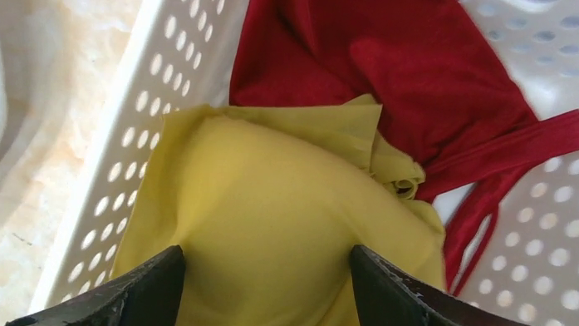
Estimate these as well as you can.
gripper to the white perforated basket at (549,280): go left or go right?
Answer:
right
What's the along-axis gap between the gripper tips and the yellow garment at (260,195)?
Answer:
1.0 cm
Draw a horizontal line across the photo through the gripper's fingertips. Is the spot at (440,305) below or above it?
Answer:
below
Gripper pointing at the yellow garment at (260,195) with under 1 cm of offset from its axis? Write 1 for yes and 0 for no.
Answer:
0
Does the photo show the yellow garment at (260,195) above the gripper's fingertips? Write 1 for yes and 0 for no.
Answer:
1
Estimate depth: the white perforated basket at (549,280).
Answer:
16.4 cm
